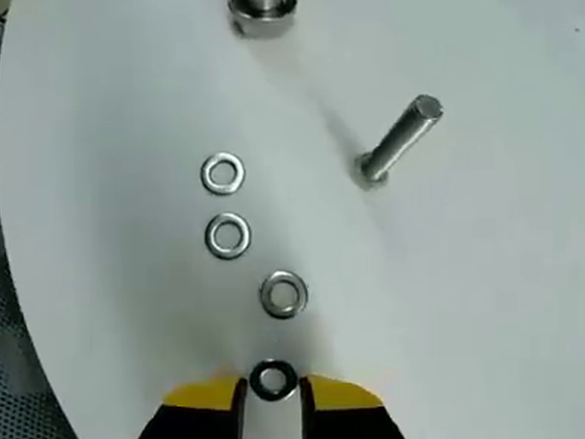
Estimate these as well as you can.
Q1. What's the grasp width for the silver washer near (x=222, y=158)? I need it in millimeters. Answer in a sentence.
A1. The silver washer near (x=222, y=158) measures 19 mm across.

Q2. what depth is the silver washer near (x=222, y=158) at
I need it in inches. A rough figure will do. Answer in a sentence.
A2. The silver washer near (x=222, y=158) sits 5 in from the camera.

